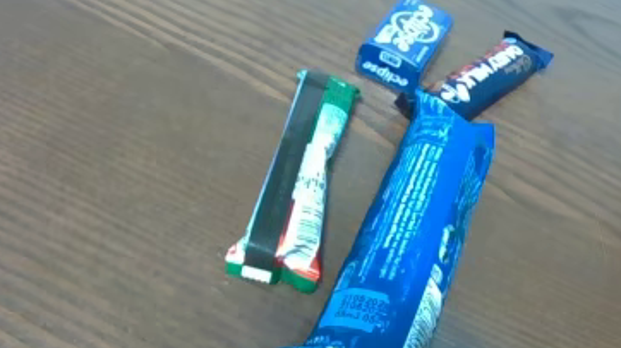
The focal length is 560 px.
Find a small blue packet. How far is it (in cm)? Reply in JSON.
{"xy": [397, 54], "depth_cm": 33.1}
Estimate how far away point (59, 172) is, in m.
0.24
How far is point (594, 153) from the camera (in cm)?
36.8
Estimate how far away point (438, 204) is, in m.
0.23
